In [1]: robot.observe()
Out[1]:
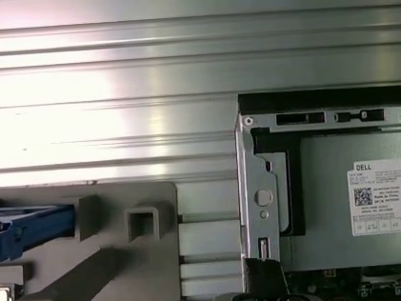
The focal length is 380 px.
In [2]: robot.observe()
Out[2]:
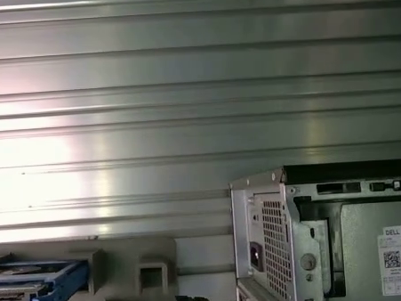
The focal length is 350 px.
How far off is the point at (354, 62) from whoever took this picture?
Approx. 41.6 centimetres.
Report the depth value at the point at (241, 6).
Approx. 41.1 centimetres.
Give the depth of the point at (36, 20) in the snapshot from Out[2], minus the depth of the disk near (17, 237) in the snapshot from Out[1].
12.8 centimetres.
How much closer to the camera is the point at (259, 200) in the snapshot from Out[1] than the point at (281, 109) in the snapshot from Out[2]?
19.7 centimetres.
